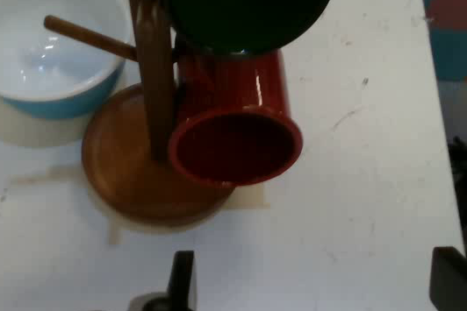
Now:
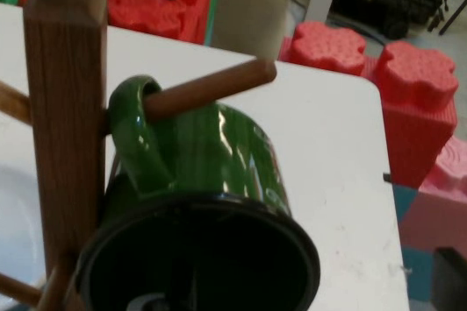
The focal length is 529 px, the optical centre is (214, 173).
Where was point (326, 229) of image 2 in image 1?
out of view
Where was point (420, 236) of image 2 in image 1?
[451, 14]
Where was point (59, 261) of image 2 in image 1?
out of view
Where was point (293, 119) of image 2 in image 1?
out of view
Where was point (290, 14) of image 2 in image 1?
out of view
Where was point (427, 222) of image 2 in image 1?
out of view
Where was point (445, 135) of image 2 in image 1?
out of view
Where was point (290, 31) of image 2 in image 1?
out of view
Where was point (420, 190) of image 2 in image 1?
out of view
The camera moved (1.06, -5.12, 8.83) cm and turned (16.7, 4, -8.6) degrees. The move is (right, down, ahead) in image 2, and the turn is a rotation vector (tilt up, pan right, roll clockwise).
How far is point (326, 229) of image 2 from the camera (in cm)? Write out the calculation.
Match in image 1: out of view, so can't triangulate
Depth ≈ 52.4 cm
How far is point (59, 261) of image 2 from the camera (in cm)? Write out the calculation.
Match in image 1: out of view, so can't triangulate
Depth ≈ 21.4 cm
